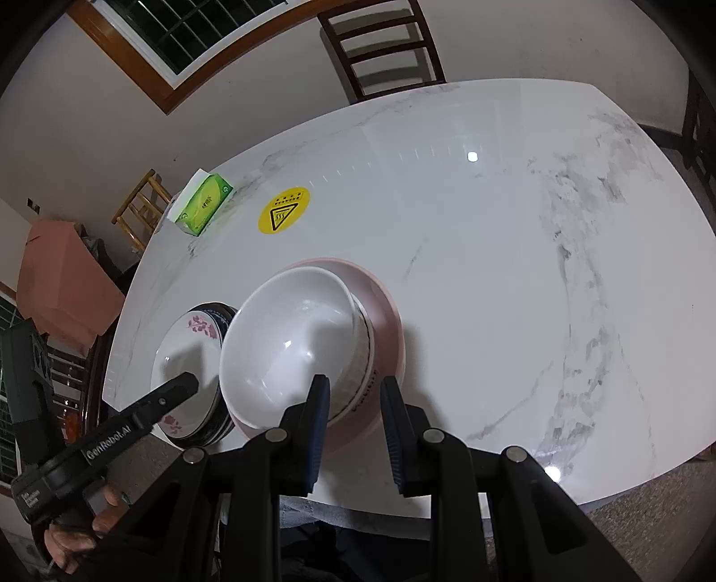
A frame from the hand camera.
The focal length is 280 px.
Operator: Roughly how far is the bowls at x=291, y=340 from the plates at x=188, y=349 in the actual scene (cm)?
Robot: 24.2 cm.
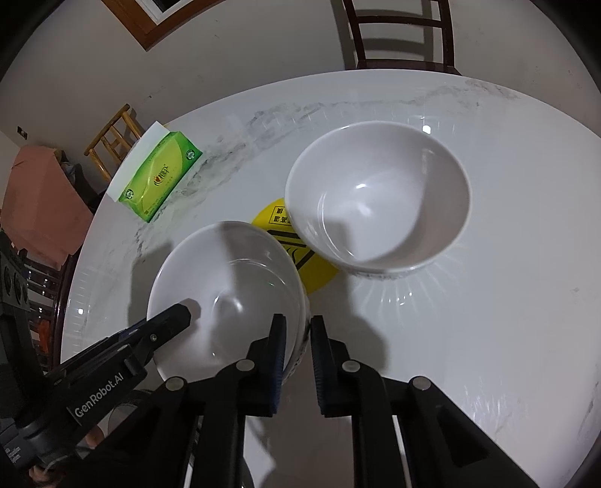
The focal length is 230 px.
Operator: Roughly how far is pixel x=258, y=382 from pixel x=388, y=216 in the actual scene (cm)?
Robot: 15.9 cm.
